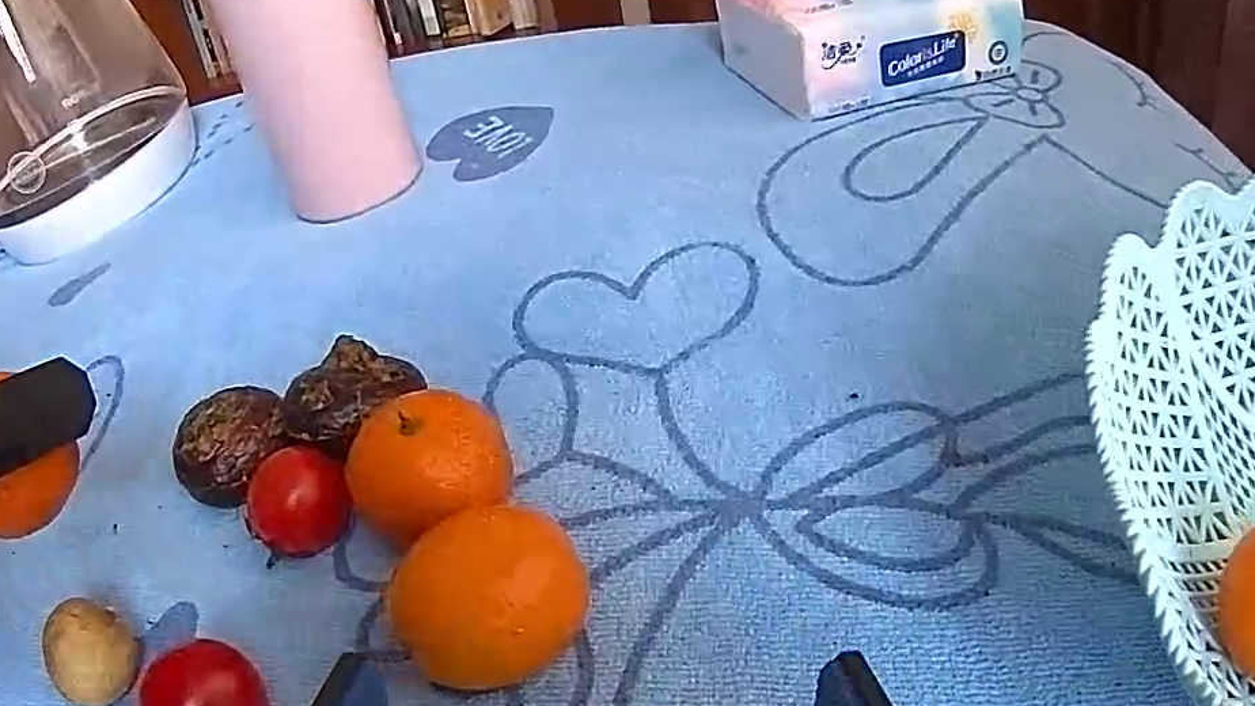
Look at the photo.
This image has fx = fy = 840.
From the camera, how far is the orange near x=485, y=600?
Its depth is about 6.2 inches.

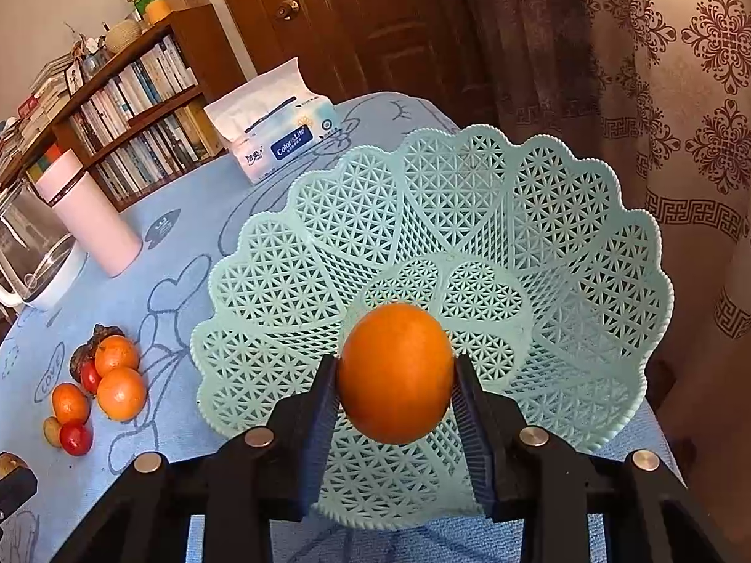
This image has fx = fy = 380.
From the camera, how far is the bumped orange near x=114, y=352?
Its depth is about 9.0 inches.

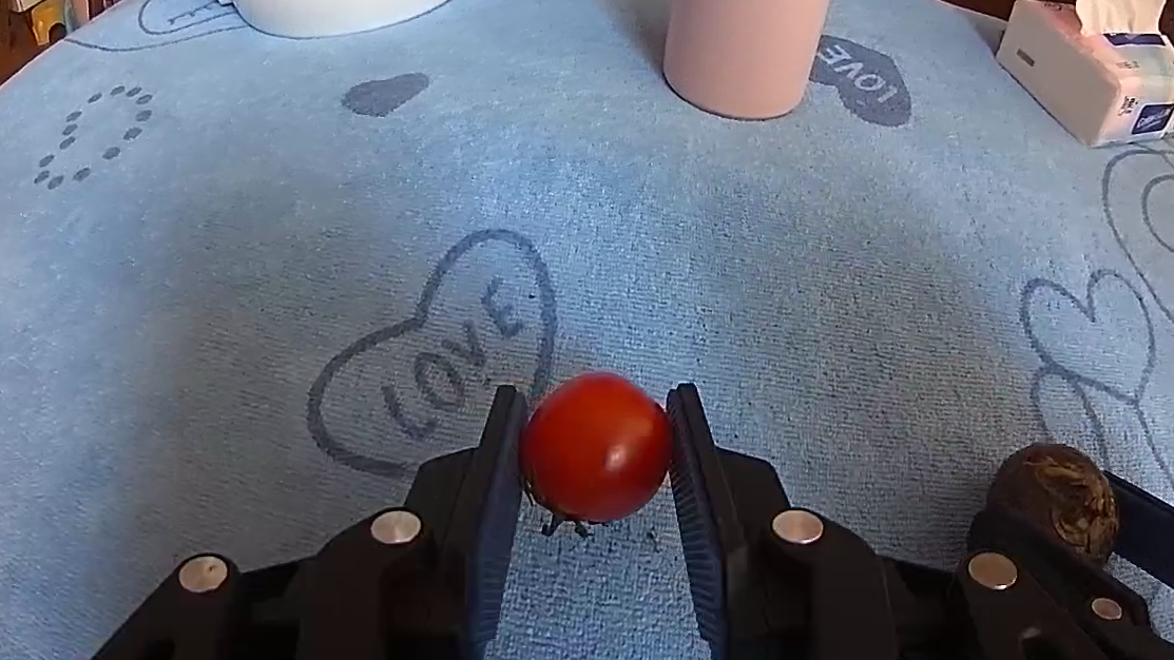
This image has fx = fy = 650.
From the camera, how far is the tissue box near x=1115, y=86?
Its depth is about 9.7 inches.

